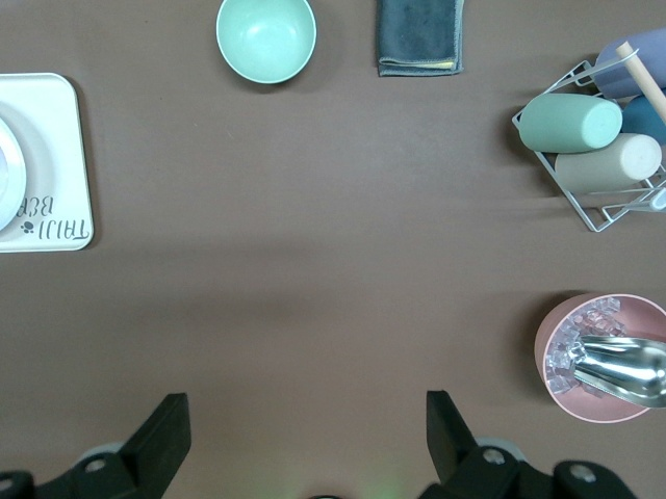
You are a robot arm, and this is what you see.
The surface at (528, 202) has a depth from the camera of 62.6 cm.
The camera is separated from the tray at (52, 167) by 61.6 cm.
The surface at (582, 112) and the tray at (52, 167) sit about 73.9 cm from each other.
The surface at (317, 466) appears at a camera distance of 69.8 cm.
